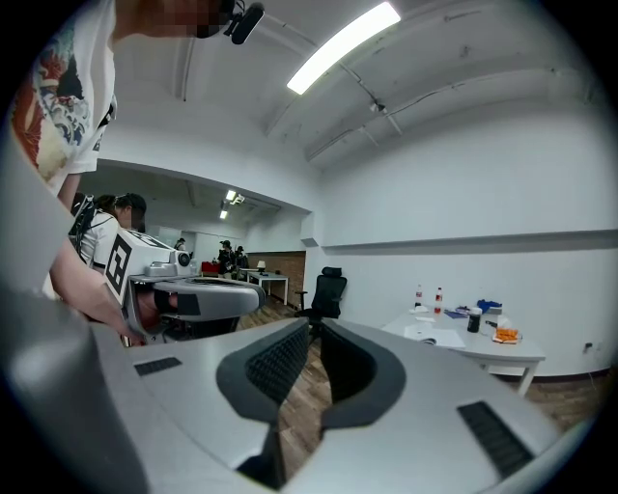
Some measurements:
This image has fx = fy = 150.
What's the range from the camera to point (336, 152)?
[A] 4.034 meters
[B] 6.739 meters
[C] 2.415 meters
C
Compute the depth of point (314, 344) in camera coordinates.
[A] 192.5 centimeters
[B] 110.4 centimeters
A
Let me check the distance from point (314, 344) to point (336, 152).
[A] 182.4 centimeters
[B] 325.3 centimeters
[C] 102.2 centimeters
B
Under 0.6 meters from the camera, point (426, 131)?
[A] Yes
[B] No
B
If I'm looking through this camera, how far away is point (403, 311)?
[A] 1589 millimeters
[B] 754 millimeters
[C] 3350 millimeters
A
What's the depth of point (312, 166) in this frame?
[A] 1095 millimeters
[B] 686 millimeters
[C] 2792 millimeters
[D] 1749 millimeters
C
